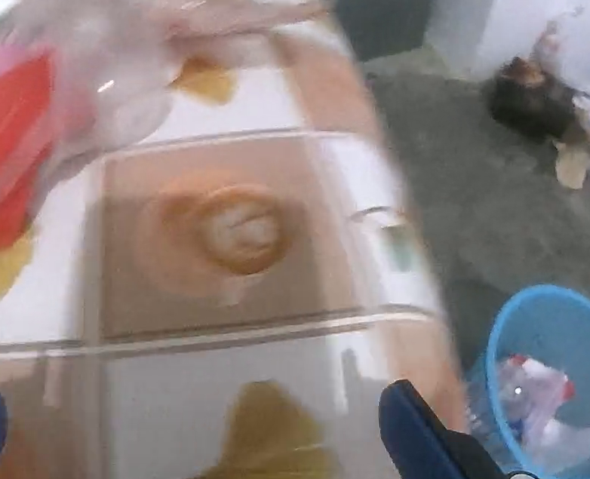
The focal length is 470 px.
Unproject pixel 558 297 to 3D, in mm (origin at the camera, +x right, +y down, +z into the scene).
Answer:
(325, 63, 500)

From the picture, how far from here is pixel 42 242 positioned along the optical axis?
0.515ft

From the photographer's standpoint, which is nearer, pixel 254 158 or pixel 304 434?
pixel 304 434

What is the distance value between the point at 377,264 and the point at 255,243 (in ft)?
0.149

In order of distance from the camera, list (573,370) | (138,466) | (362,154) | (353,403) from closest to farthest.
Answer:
1. (138,466)
2. (353,403)
3. (362,154)
4. (573,370)

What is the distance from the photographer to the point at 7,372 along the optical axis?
12.5 centimetres

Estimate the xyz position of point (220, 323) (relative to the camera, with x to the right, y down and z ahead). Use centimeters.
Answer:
(-2.4, 2.7, 14.7)

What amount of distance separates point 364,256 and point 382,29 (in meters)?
1.053

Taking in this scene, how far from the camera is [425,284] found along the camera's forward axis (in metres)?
0.170

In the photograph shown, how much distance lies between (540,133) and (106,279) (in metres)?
1.122

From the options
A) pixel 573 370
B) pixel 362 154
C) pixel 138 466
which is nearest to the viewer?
pixel 138 466

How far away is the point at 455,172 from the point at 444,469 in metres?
0.908

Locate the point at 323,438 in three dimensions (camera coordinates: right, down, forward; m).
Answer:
(0.010, 0.058, 0.129)

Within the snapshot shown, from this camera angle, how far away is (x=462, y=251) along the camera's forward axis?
0.792m

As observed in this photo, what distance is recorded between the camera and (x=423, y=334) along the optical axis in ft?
0.511

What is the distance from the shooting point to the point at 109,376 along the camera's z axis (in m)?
0.131

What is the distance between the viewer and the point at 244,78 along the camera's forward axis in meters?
0.231

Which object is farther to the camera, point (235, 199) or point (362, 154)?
point (362, 154)

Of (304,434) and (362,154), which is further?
(362,154)

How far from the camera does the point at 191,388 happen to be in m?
0.133

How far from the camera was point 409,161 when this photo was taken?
0.911 metres

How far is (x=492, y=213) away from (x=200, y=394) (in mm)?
847

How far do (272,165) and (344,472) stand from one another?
0.403ft
